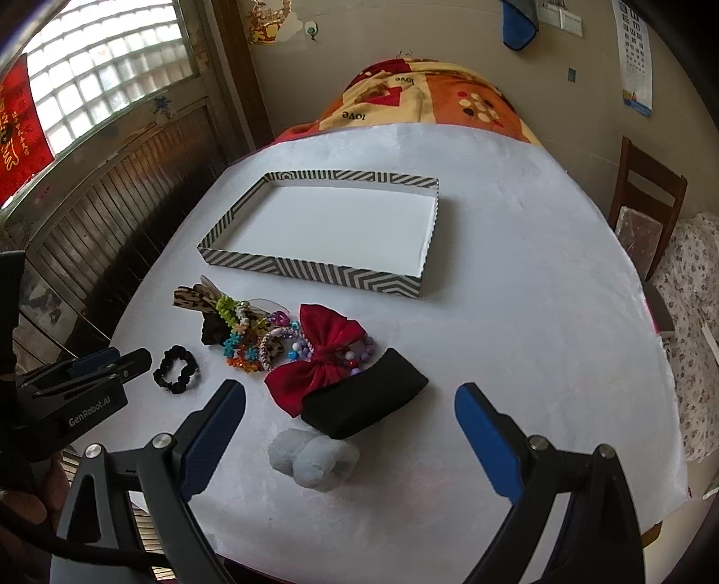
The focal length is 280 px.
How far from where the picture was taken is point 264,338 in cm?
27.5

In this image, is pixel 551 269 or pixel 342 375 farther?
pixel 551 269

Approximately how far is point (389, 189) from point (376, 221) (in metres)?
0.092

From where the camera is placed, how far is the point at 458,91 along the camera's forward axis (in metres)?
0.511

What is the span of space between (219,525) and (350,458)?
157 millimetres

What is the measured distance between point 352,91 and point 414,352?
28.56 inches

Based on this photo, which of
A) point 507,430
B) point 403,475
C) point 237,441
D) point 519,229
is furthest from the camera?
point 519,229

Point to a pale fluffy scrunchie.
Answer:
(315, 455)

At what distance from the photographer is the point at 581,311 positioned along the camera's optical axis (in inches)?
10.33

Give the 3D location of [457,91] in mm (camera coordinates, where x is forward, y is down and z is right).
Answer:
(512, -564, 288)

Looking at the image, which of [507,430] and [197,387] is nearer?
[507,430]

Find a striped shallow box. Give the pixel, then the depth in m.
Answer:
(315,267), 0.316 m

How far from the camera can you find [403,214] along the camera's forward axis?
400 millimetres

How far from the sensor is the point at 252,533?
177mm

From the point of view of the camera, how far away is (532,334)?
0.259 metres

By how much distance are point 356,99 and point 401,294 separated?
0.563 meters

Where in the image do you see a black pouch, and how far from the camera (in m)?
(364,404), 0.197 m

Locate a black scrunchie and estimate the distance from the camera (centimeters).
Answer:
(175, 368), 29.2 centimeters

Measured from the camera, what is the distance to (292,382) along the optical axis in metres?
0.242

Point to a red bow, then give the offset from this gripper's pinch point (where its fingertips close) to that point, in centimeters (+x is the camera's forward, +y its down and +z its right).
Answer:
[328, 355], offset (12.3, 0.8, -1.8)

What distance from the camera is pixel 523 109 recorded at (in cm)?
55.2

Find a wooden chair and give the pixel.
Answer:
(647, 210)

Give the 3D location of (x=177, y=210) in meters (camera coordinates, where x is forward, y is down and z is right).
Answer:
(0.581, -0.247, -0.435)
